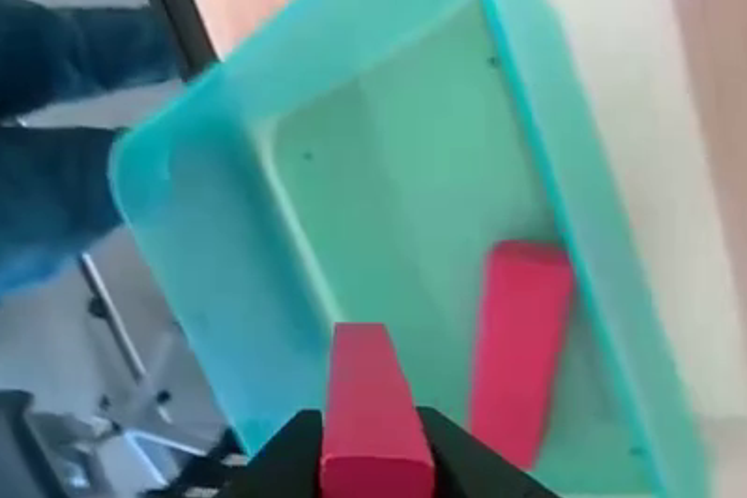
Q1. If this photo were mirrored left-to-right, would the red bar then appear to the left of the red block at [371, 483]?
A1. yes

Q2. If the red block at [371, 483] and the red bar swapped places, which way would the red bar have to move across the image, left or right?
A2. left

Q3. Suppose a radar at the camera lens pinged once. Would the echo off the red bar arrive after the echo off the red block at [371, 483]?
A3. yes

